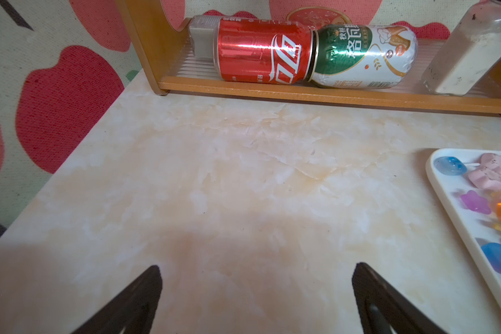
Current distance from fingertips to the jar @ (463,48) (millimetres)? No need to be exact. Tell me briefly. Approximately 313 mm.
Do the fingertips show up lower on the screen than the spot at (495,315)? No.
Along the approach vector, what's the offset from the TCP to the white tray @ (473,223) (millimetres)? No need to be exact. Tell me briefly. About 65 mm along the axis.
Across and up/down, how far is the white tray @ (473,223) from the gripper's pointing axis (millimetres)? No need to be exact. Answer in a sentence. The gripper should go 194 mm to the right and 30 mm down.
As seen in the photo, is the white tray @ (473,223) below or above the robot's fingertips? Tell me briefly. In the photo, the white tray @ (473,223) is above the robot's fingertips.
